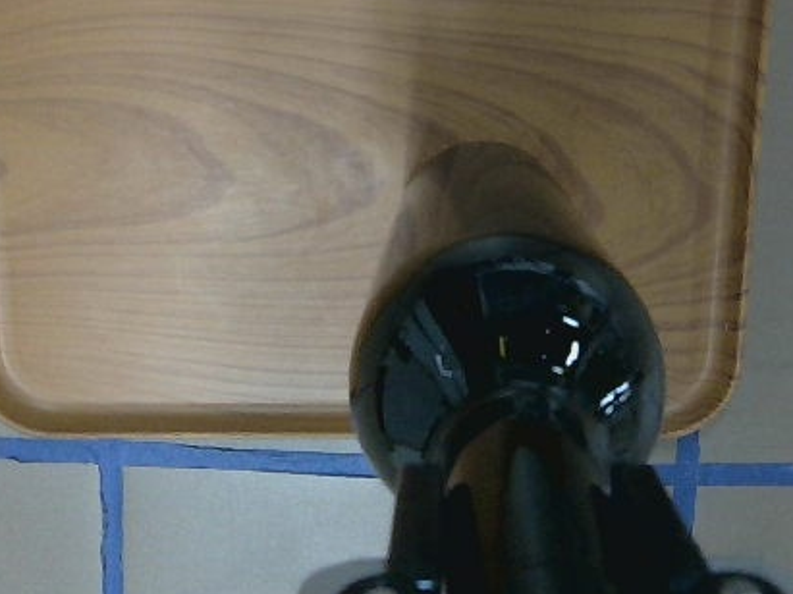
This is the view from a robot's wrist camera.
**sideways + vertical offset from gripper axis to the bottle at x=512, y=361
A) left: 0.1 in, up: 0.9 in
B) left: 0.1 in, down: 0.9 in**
A

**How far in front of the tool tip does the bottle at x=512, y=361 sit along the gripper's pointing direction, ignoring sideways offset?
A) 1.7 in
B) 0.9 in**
B

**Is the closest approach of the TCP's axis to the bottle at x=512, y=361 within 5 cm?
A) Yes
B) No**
A

